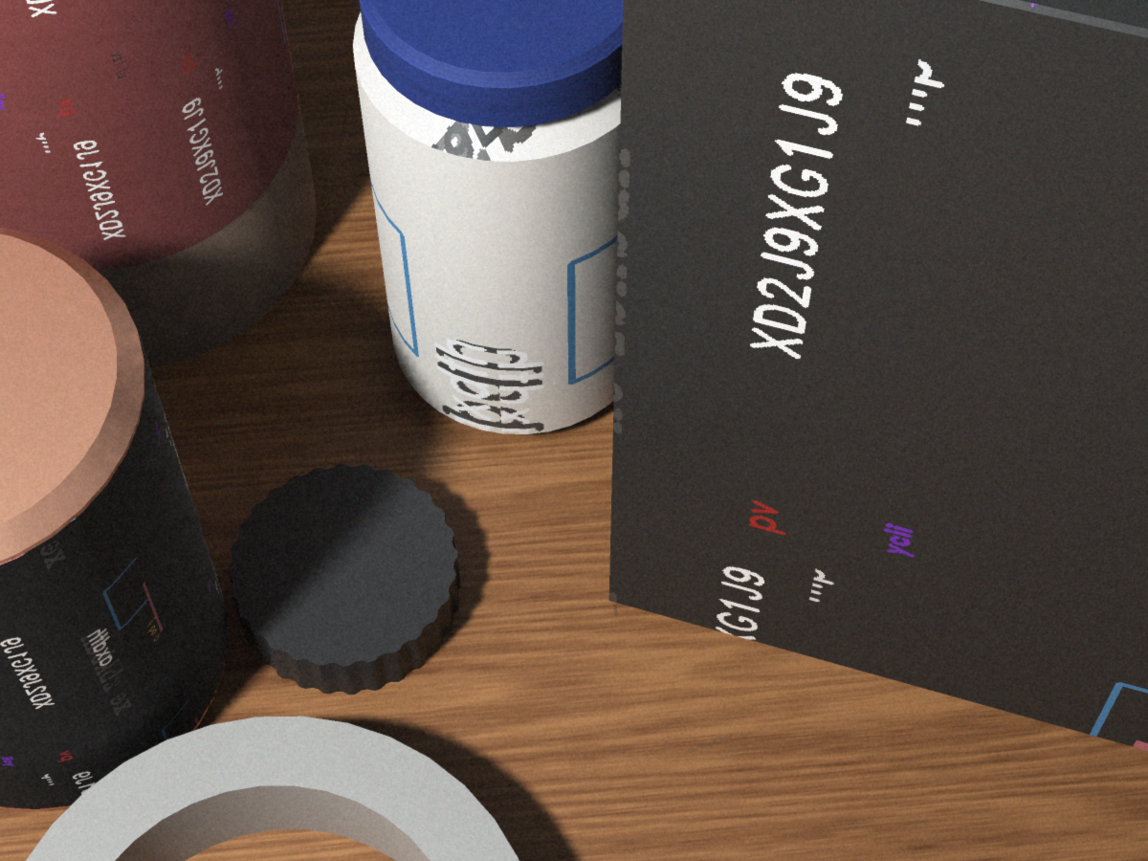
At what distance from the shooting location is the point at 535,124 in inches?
15.37

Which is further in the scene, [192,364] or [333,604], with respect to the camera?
[192,364]

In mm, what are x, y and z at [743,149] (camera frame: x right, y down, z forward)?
(26, -43, 320)

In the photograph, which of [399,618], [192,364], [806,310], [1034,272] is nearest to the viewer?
[1034,272]

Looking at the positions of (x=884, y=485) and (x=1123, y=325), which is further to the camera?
(x=884, y=485)

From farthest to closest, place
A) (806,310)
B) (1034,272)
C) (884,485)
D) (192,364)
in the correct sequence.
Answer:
(192,364)
(884,485)
(806,310)
(1034,272)

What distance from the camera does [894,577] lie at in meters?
0.415

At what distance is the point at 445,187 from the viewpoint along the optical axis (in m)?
0.406

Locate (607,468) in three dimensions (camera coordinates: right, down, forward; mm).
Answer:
(8, 9, 481)

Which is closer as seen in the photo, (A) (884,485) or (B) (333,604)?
(A) (884,485)

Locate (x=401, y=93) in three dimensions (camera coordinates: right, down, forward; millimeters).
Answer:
(-32, -63, 394)

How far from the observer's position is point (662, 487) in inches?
16.29

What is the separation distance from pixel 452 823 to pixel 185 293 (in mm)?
142

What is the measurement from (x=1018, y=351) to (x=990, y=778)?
133 mm

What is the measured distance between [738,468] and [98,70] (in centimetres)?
14.6

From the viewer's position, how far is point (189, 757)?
41.9 cm

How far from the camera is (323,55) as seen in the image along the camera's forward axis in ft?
1.793

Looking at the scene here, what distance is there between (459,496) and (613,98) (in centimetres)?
11.6

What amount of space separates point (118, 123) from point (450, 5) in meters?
0.079

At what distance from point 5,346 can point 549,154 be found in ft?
0.347

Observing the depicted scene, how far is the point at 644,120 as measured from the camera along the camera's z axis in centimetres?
32.2

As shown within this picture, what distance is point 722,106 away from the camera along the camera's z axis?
12.34 inches

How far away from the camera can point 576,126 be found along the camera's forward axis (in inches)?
15.58
